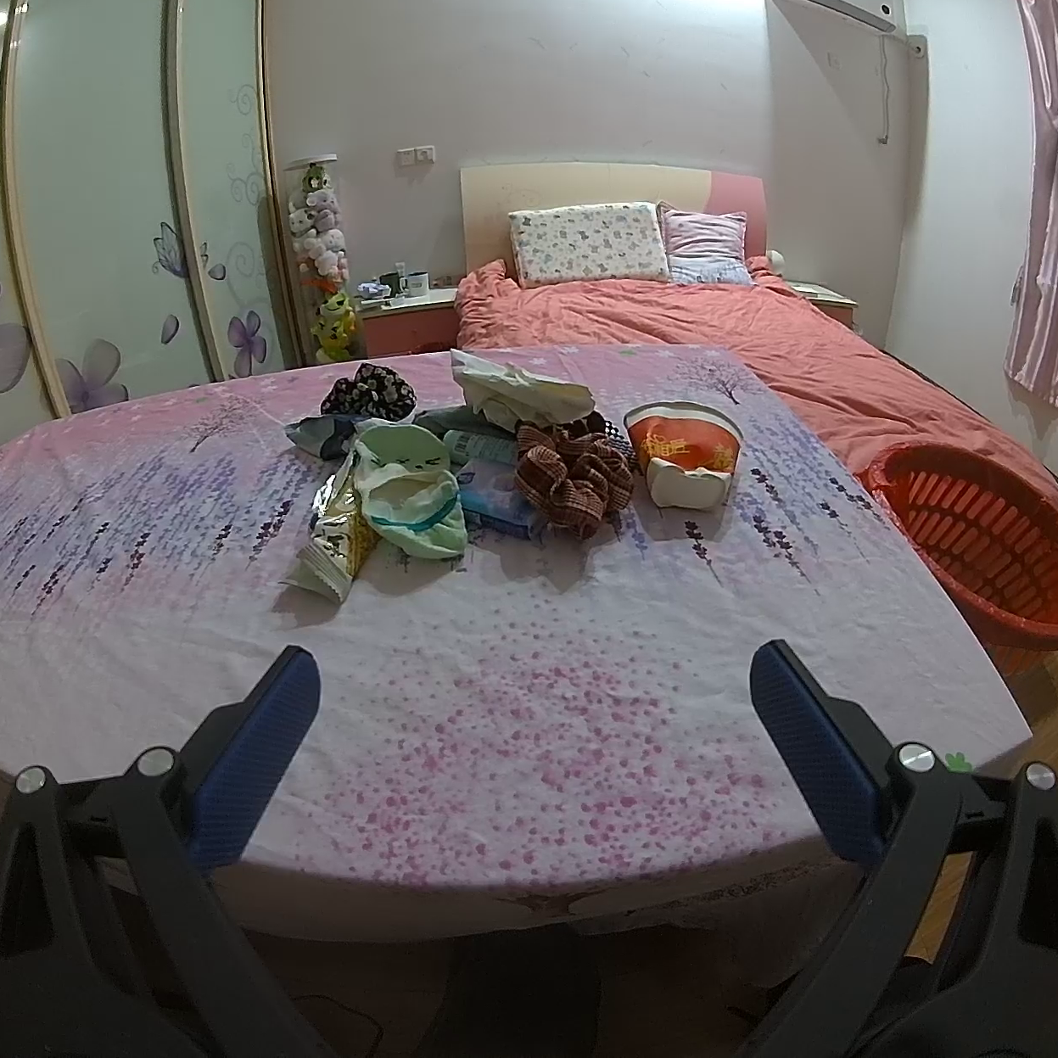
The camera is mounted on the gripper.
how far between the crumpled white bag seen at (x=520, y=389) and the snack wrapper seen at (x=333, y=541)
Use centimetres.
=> I get 16 cm.
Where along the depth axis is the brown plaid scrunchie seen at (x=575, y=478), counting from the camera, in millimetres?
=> Roughly 326 mm.
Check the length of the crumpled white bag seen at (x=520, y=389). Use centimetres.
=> That's around 9 cm.
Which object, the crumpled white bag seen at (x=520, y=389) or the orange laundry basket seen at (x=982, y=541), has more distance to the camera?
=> The more distant is the orange laundry basket.
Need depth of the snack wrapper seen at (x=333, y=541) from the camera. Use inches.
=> Roughly 12 in from the viewpoint.
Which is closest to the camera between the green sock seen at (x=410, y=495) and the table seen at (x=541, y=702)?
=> Pretty sure it's the table.
